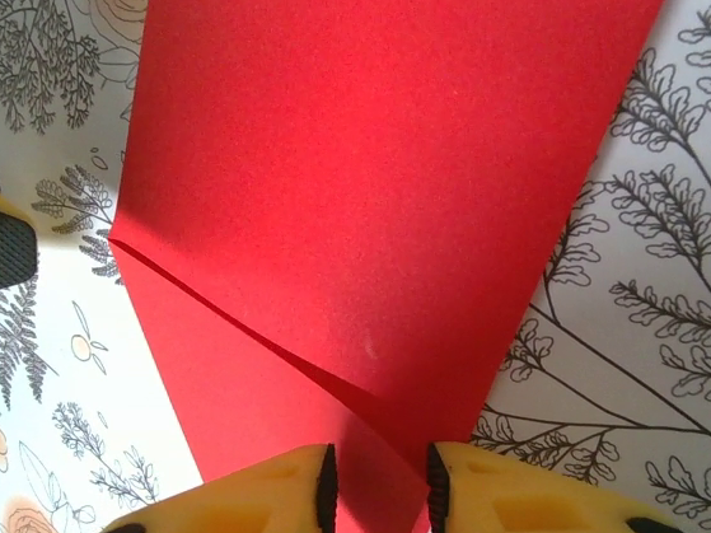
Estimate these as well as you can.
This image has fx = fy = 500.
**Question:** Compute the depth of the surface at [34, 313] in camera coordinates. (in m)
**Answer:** From the viewpoint of this photo, the surface at [34, 313] is 0.153m away.

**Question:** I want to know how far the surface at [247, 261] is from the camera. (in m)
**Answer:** The range from the camera to the surface at [247, 261] is 0.110m.

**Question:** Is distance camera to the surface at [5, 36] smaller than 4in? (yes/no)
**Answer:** No.

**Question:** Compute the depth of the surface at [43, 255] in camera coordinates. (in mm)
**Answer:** Measured from the camera, the surface at [43, 255] is 146mm away.

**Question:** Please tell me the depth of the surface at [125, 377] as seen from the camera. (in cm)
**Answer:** The camera is separated from the surface at [125, 377] by 13.7cm.

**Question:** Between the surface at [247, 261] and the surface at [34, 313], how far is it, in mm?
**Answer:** The surface at [247, 261] lies at a distance from the surface at [34, 313] of about 87mm.

